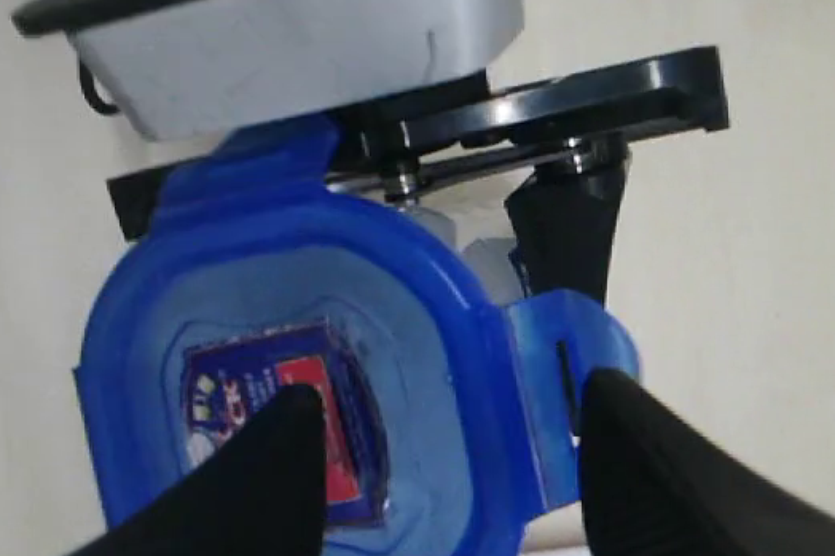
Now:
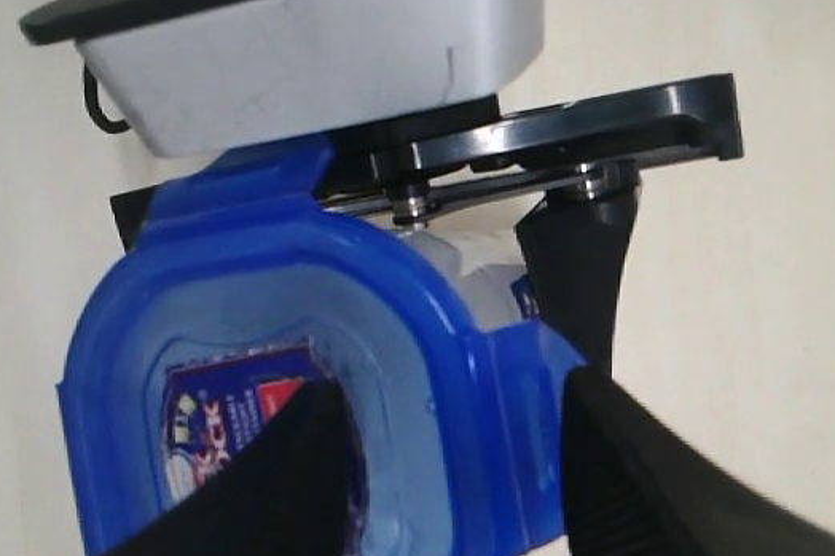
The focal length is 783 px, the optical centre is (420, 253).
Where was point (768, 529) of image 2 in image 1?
on the gripper
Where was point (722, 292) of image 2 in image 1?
[705, 264]
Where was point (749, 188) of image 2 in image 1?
[730, 163]
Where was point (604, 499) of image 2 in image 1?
on the gripper
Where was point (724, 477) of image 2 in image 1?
on the gripper
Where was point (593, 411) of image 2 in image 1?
on the gripper
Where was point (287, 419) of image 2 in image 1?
on the gripper
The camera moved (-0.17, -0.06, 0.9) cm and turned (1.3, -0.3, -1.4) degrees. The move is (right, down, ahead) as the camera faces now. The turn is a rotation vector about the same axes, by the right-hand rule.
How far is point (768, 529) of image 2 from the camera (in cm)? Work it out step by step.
Match in image 1: it moves with the camera, so can't triangulate
Depth ≈ 7.2 cm
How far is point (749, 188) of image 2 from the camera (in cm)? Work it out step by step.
Match in image 1: (730, 163)
Lens distortion: small
With the camera's turn undone = (730, 163) rotated by (-1.3, 0.3, 1.4) degrees = (736, 188)
Disparity in x = 736 - 749 = -13 px
Pixels from centre = 736 - 420 = 316 px
Depth = (focal length × move right - pixels from centre × move ahead) / disparity = (783 × (-0.17) - 316 × 0.9) / (-13) = (-133.11 - 284.4) / (-13) = -417.51 / (-13) = 32.1 cm
